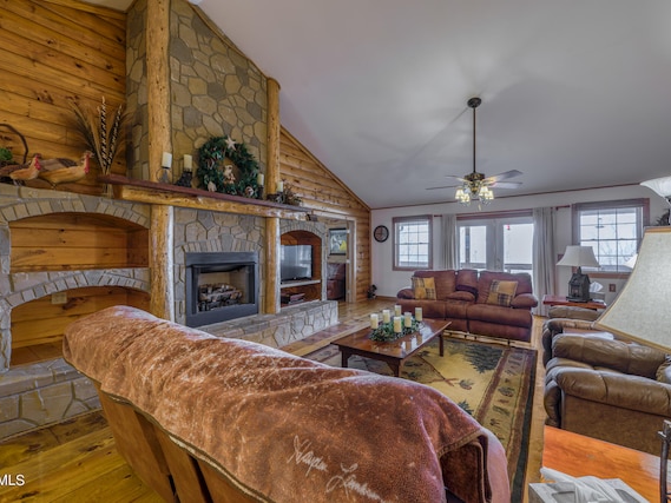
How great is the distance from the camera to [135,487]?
166 centimetres

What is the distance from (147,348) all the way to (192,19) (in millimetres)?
3916

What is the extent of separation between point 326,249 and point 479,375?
10.2 feet

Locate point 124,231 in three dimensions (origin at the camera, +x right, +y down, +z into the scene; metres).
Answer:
(-2.29, -0.22, 3.33)

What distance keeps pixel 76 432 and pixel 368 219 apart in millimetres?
6691

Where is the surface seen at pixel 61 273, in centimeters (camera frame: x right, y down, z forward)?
(-217, 18, 244)

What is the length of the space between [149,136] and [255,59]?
1.90 meters

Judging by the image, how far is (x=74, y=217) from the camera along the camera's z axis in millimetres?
2978

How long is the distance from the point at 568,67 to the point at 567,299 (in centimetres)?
293

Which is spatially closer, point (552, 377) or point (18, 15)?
point (552, 377)

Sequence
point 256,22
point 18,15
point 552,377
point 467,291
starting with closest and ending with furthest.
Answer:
point 552,377
point 18,15
point 256,22
point 467,291

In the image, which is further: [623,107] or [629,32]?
[623,107]

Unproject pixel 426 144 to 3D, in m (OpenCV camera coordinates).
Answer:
(1.46, -1.73, 4.85)

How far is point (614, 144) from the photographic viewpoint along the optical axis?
13.8 feet

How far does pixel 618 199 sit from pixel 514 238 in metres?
1.69

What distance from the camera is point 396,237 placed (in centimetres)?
753

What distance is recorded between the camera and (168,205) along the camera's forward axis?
9.99ft

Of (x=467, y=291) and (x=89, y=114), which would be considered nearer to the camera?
(x=89, y=114)

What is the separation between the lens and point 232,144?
366 cm

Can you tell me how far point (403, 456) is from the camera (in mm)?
541

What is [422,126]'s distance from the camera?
4.46m

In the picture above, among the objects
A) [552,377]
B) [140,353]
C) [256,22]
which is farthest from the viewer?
[256,22]

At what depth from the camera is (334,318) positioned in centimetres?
504
